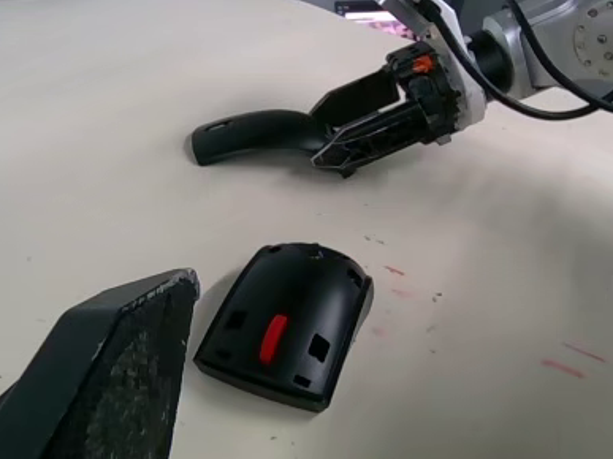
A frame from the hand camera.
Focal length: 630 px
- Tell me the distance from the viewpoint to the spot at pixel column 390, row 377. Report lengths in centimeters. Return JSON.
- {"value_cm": 27}
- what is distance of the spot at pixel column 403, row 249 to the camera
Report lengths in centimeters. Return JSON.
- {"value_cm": 36}
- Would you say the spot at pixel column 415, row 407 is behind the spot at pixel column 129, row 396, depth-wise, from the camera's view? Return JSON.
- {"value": true}
